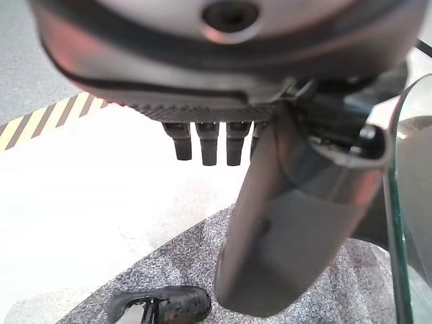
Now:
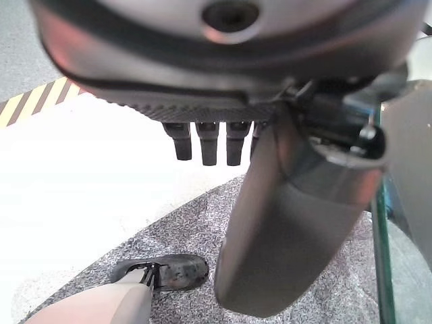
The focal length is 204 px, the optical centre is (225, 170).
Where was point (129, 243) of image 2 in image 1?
[128, 274]
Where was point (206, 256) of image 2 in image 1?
[208, 287]
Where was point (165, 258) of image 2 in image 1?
[164, 291]
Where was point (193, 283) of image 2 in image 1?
[194, 318]
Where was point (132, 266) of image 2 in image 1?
[131, 301]
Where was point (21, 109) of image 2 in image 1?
[21, 132]
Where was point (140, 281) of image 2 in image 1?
[140, 321]
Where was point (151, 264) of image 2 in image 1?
[150, 300]
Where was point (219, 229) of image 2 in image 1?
hidden
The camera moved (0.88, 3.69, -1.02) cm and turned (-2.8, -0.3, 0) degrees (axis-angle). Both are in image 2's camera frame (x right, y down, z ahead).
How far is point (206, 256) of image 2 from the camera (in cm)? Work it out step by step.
In image 1: (208, 287)
Lens distortion: small
With the camera's turn undone = (208, 287) rotated by (2.8, 0.3, 0) degrees = (210, 274)
Disparity in y = 274 - 256 = 18 px
Pixels from centre = 274 - 170 = 104 px
Depth = (focal length * move down - pixels from centre * move ahead) / disparity = (204 * 3.69 - 104 * (-1.02)) / 18 = (752.76 - (-106.08)) / 18 = 858.84 / 18 = 47.7 cm
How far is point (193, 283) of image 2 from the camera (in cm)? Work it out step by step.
In image 1: (194, 318)
Lens distortion: small
With the camera's turn undone = (194, 318) rotated by (2.8, 0.3, 0) degrees = (196, 303)
Disparity in y = 303 - 283 = 20 px
Pixels from centre = 303 - 170 = 133 px
Depth = (focal length * move down - pixels from centre * move ahead) / disparity = (204 * 3.69 - 133 * (-1.02)) / 20 = (752.76 - (-135.66)) / 20 = 888.42 / 20 = 44.4 cm
